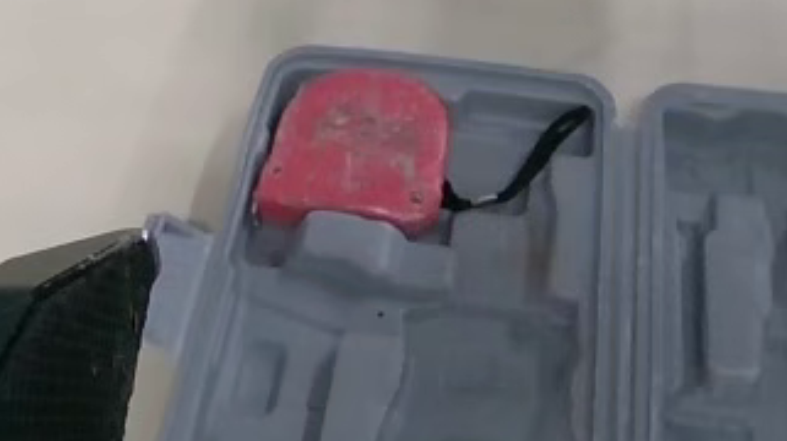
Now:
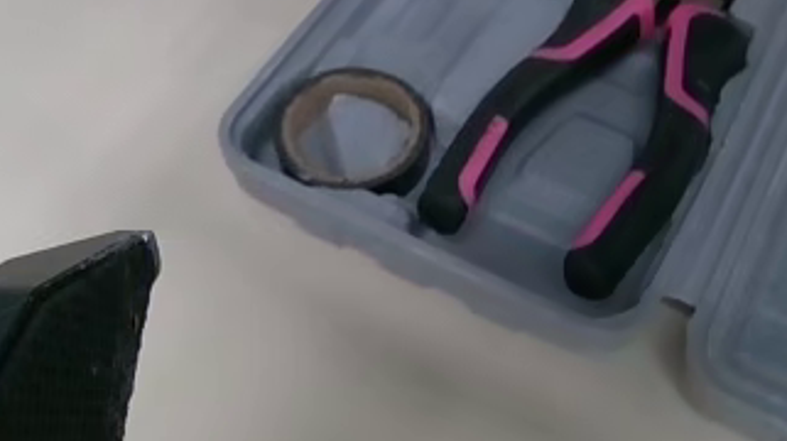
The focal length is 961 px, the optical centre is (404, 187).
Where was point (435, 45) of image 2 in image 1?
[285, 412]
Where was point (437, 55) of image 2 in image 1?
[292, 425]
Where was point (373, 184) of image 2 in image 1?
out of view
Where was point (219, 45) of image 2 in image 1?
out of view
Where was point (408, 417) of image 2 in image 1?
out of view
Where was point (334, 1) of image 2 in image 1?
[174, 412]
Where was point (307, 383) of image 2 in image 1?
out of view
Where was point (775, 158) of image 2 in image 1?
out of view
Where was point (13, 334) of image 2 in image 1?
on the gripper
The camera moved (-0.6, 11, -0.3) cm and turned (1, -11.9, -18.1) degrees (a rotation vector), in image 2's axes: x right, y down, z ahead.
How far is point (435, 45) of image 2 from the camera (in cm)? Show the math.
Same point in image 1: (285, 412)
Lens distortion: small
Corrected for the turn = (285, 412) rotated by (-1, 11.9, 18.1) degrees = (416, 410)
Parallax in y = 410 - 45 = 365 px
Pixels from centre = 410 - 187 = 223 px
Depth = (focal length × move down - pixels from centre × move ahead) / parallax = (961 × 11 - 223 × (-0.3)) / 365 = (10571 - (-66.9)) / 365 = 10637.9 / 365 = 29.1 cm
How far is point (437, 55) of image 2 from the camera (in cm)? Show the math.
Same point in image 1: (292, 425)
Lens distortion: small
Corrected for the turn = (292, 425) rotated by (-1, 11.9, 18.1) degrees = (418, 425)
Parallax in y = 425 - 55 = 370 px
Pixels from centre = 425 - 187 = 238 px
Depth = (focal length × move down - pixels from centre × move ahead) / parallax = (961 × 11 - 238 × (-0.3)) / 370 = (10571 - (-71.4)) / 370 = 10642.4 / 370 = 28.8 cm
